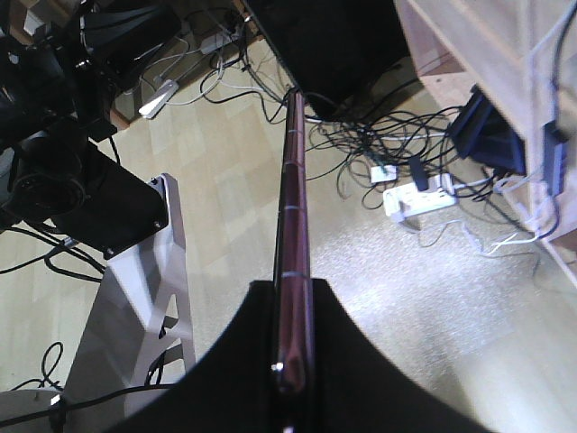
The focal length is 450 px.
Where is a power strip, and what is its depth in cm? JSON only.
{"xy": [403, 202], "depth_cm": 124.1}
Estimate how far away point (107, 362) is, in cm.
46.0
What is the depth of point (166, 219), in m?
0.59
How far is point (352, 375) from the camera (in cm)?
7.4
